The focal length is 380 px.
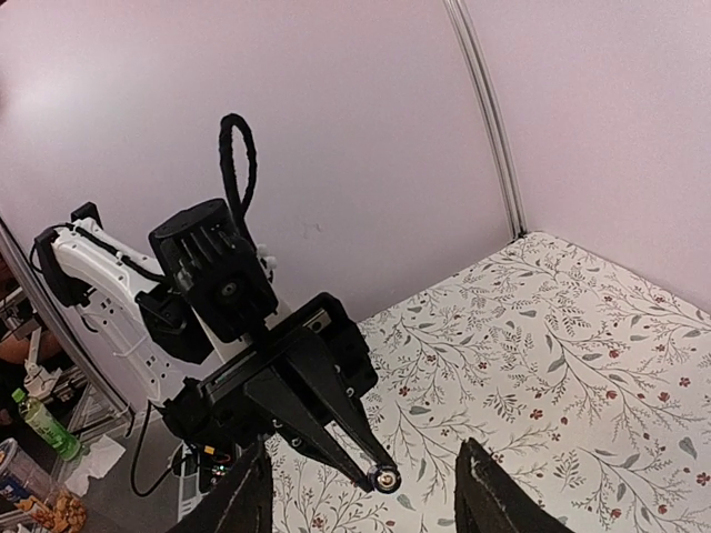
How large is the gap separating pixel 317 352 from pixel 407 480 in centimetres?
33.1

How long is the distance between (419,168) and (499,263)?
26.0 centimetres

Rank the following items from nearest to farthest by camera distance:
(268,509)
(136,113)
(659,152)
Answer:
(268,509)
(659,152)
(136,113)

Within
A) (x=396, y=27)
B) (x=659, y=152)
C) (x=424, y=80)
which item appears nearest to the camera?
(x=659, y=152)

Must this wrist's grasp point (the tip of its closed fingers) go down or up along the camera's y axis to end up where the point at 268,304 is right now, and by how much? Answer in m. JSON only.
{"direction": "up", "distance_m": 0.033}

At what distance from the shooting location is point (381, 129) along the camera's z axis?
0.709 metres

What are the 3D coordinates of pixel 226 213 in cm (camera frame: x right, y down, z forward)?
(-5.8, -2.2, 16.0)

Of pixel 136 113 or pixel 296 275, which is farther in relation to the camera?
pixel 296 275

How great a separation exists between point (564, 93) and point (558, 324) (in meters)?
0.393

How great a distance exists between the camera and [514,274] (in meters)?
0.703

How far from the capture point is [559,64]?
519 millimetres

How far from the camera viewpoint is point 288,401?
173 mm

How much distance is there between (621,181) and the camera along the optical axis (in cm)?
51.4

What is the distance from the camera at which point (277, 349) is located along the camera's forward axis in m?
0.197

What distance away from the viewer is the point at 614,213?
0.558 metres

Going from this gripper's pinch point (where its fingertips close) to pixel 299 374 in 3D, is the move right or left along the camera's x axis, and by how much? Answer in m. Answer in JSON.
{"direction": "left", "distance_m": 0.031}

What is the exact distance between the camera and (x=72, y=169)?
0.552 metres

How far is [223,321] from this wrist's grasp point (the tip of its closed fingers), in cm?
10.1

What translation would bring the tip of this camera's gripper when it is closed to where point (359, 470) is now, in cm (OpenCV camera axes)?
(0.0, 3.7, 5.5)

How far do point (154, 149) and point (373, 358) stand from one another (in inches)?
21.44

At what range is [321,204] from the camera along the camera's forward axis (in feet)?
2.376

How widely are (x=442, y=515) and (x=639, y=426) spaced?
25.8 cm

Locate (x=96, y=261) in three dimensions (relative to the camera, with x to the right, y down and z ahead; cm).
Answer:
(-27.4, -0.3, 33.4)

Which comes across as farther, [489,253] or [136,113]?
[489,253]

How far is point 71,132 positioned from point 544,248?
3.174 ft

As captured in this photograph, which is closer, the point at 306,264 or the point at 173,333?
the point at 173,333

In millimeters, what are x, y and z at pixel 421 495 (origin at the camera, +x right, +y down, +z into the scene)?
(77, 278, 393)
